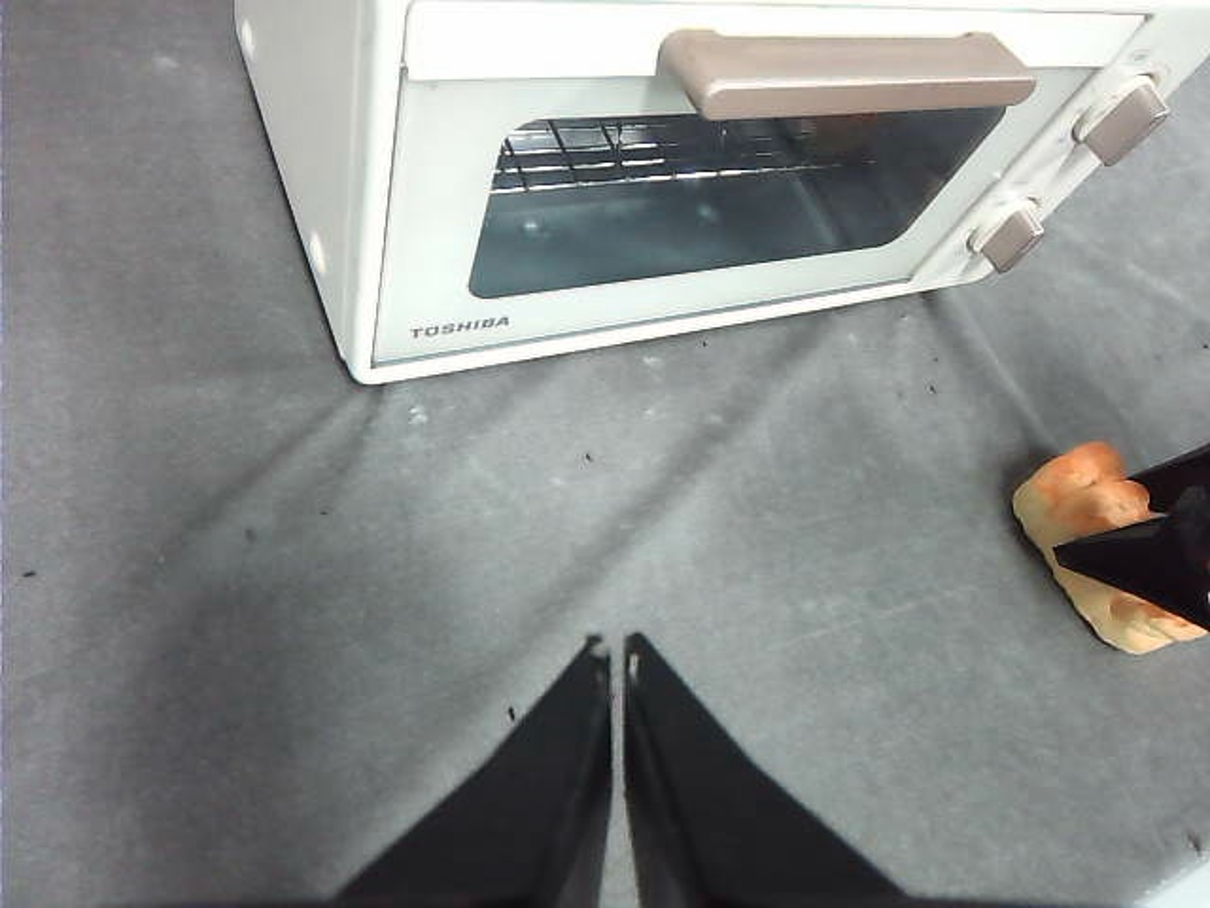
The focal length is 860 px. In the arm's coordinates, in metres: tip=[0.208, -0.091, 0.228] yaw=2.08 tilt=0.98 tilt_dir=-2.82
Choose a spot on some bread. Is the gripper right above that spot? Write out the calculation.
Bread: pixel (1082, 492)
Where the gripper would land: (464, 862)
Offset right in the picture ~ 0.280 m
Offset up in the picture ~ 0.167 m
Picture right, in the arm's axes = (cos(yaw), sin(yaw)) = (cos(2.08), sin(2.08)) = (-0.487, 0.873)
Picture up, in the arm's axes = (-sin(yaw), cos(yaw)) = (-0.873, -0.487)
Move = offset right * picture right + offset up * picture up = 0.280 * (-0.487, 0.873) + 0.167 * (-0.873, -0.487) = (-0.282, 0.163) m
Goal = tip + move = (0.208, -0.091) + (-0.282, 0.163) = (-0.074, 0.072) m
Length of the move = sqrt((-0.282)**2 + 0.163**2) = 0.326 m
Lined up (within 0.02 m)? 0.326 >= 0.02, so no
